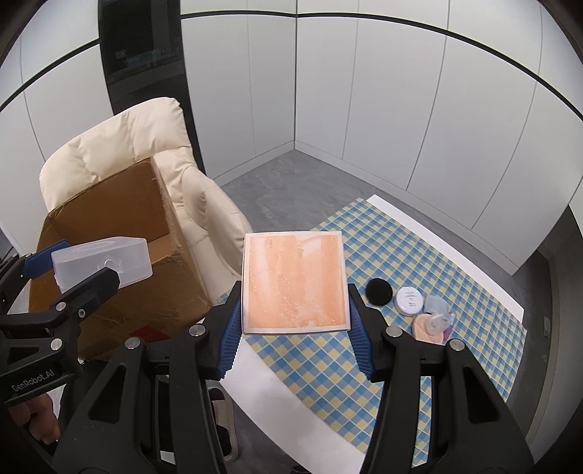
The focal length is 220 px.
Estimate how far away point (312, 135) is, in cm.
146.8
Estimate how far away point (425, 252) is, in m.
0.44
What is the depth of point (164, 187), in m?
0.33
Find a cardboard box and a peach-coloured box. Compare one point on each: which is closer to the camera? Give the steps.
Cardboard box: at (130, 203), depth ≈ 39.1 cm
Peach-coloured box: at (294, 274), depth ≈ 10.4 cm
Compare the depths: 10.4 < 39.1
Answer: peach-coloured box
